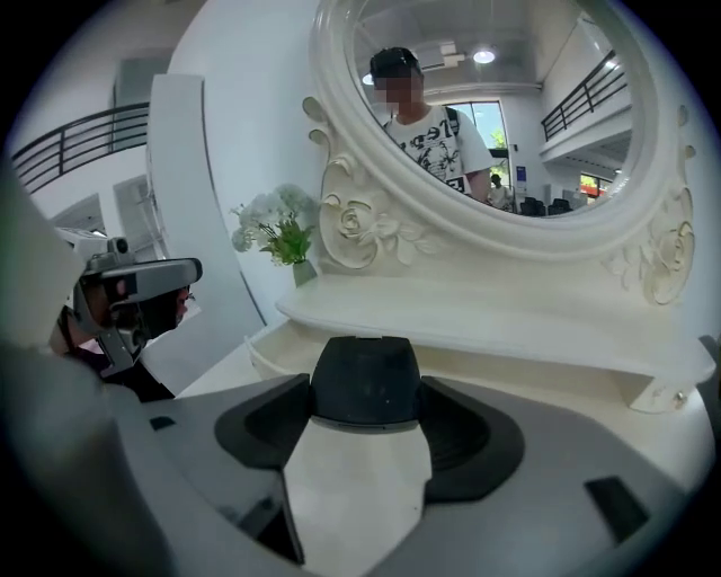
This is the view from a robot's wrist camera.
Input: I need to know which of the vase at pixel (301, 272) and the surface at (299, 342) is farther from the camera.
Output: vase at pixel (301, 272)
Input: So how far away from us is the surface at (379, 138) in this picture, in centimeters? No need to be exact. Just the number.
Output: 17
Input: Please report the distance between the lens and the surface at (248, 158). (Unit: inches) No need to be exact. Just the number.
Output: 15
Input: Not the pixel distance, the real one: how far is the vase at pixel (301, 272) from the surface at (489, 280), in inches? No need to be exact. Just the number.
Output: 13
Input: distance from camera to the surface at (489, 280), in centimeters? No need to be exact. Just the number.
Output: 20
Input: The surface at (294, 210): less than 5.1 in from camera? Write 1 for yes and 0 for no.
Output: 0
